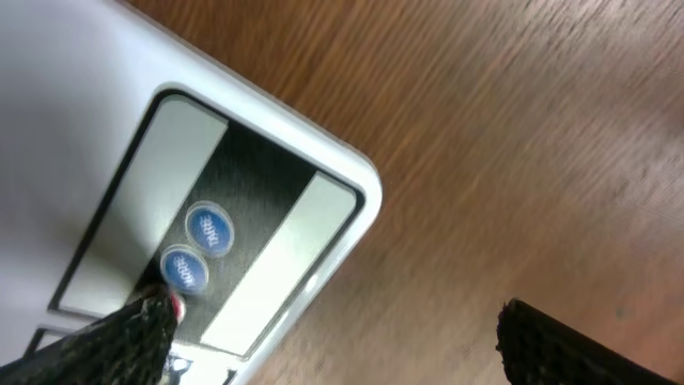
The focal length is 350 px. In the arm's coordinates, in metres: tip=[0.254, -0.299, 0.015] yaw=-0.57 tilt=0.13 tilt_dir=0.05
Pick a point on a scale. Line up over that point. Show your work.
Scale: at (162, 166)
Spot straight below the gripper: (335, 287)
Gap right in the image ≈ -0.041 m
Gap up in the image ≈ 0.043 m
Image right, in the arm's axes = (cos(yaw), sin(yaw)) = (cos(-0.57), sin(-0.57)) = (0.842, -0.540)
Image up, in the arm's axes = (-sin(yaw), cos(yaw)) = (0.540, 0.842)
Move = gap right × image right + gap up × image up = -0.041 × (0.842, -0.540) + 0.043 × (0.540, 0.842) = (-0.011, 0.058) m
New position = tip + move = (0.254, -0.299) + (-0.011, 0.058) = (0.243, -0.241) m
Length of the move = √((-0.011)² + 0.058²) = 0.059 m
Lined up to begin with (within 0.02 m)? 0.059 ≥ 0.02, so no
